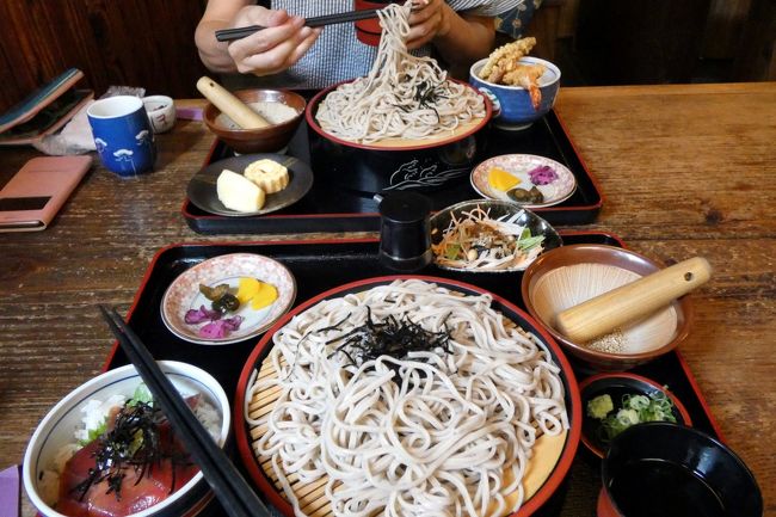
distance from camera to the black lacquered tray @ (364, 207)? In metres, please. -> 0.785 m or so.
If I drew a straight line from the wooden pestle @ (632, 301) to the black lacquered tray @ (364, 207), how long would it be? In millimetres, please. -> Best guess: 292 mm.
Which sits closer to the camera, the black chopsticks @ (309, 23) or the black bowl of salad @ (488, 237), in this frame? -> The black bowl of salad, I think.
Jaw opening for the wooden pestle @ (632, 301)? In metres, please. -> I'd say 0.027 m.
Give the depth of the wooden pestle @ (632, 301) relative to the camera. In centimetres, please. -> Around 61.1 cm.
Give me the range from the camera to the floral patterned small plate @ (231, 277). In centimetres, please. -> 70.5 cm from the camera.
